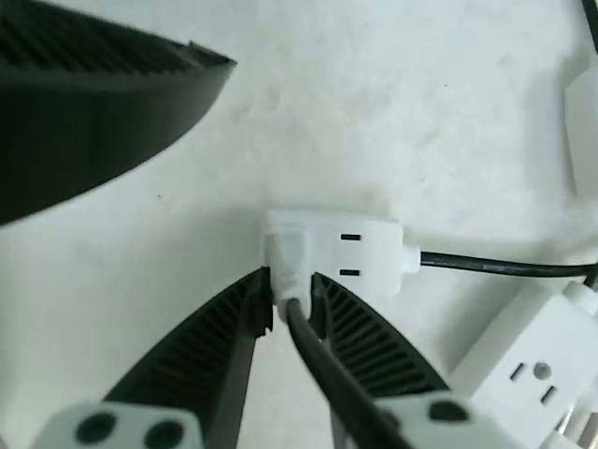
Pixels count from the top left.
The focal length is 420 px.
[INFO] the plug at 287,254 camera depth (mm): 123
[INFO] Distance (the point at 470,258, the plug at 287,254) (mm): 71
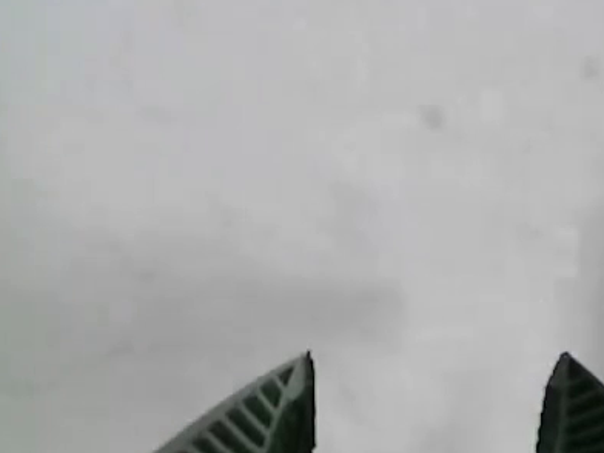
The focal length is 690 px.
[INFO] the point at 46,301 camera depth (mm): 172
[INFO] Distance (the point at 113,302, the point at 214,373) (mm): 30
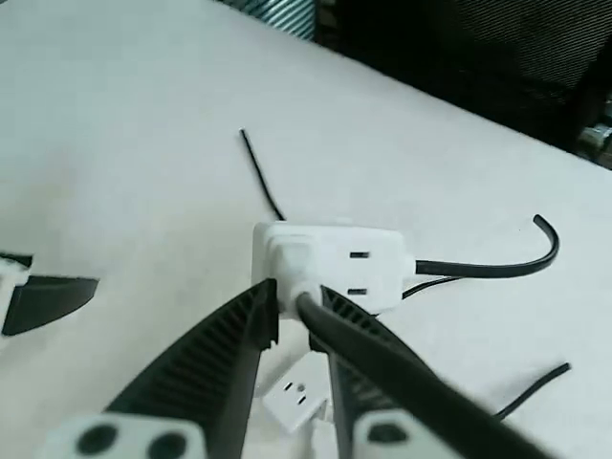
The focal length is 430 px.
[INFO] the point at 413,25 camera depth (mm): 538
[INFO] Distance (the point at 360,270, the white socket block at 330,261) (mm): 13
